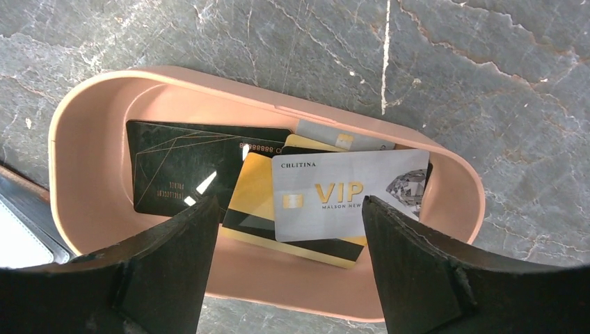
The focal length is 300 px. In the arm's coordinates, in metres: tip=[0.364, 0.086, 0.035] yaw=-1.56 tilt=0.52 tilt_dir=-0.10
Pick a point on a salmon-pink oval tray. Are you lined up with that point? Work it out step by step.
Salmon-pink oval tray: pixel (163, 93)
Spot straight below the gripper: (288, 188)
Error right in the image ~ -0.061 m
Error up in the image ~ 0.051 m
Image right, in the arm's axes = (cos(yaw), sin(yaw)) = (cos(-1.56), sin(-1.56)) = (0.011, -1.000)
Image up, in the arm's axes = (-sin(yaw), cos(yaw)) = (1.000, 0.011)
Move = error right * image right + error up * image up = -0.061 * (0.011, -1.000) + 0.051 * (1.000, 0.011) = (0.050, 0.062) m
Target = tip + move = (0.364, 0.086) + (0.050, 0.062) = (0.414, 0.148) m
Distance to move = sqrt(0.050**2 + 0.062**2) = 0.080 m
Lined up (within 0.02 m)? 0.080 >= 0.02, so no
